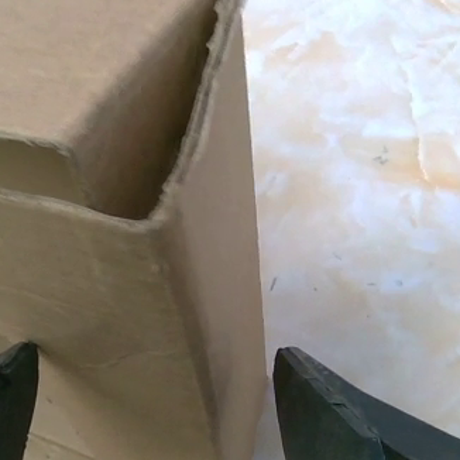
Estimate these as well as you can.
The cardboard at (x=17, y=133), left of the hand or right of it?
left
